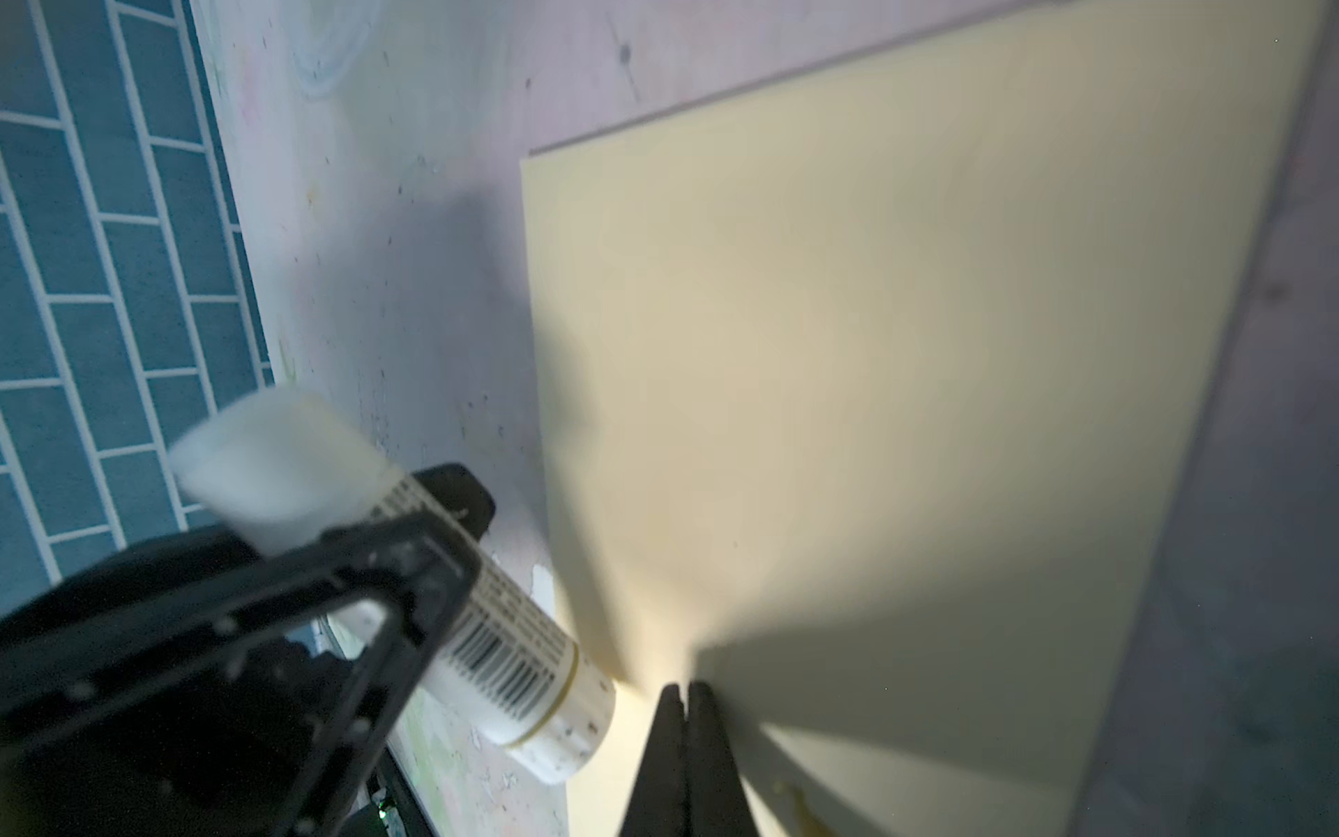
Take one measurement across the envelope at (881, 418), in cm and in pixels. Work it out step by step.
Actual size ≈ 11.2 cm
Endpoints: (541, 418), (1196, 418)
Size in pixels = 1196 - 541 = 655 px
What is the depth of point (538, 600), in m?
0.144
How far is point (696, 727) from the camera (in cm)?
8.1
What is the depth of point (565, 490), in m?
0.120
